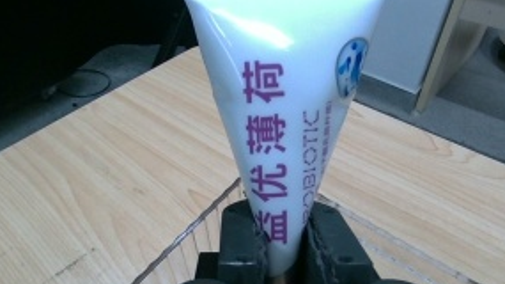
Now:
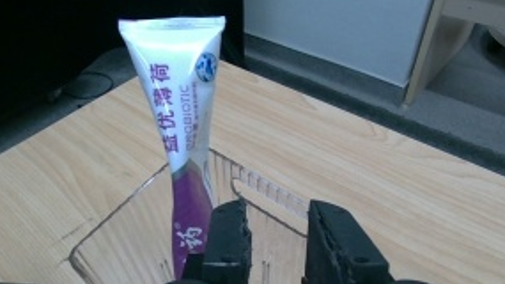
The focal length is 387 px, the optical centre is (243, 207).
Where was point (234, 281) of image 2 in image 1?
on the gripper
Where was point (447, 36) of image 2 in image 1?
[460, 41]
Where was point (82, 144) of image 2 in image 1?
[82, 152]
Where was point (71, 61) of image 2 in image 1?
[67, 57]
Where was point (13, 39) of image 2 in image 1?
[4, 32]
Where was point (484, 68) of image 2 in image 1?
[496, 76]
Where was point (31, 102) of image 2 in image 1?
[22, 99]
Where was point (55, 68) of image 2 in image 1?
[50, 64]
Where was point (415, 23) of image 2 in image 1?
[431, 27]
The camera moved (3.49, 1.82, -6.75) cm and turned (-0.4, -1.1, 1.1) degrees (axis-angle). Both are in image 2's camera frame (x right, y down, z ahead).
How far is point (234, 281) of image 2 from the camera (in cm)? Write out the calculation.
Same point in image 1: it moves with the camera, so can't triangulate
Depth by eye ~ 7.1 cm
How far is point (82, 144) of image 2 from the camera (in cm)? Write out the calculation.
Same point in image 1: (82, 152)
Lens distortion: small
Without the rotation = (82, 152) rotated by (0.4, 1.1, -1.1) degrees = (89, 153)
Disparity in y = 153 - 144 = 9 px, too small to triangulate
Depth by eye ~ 39.7 cm
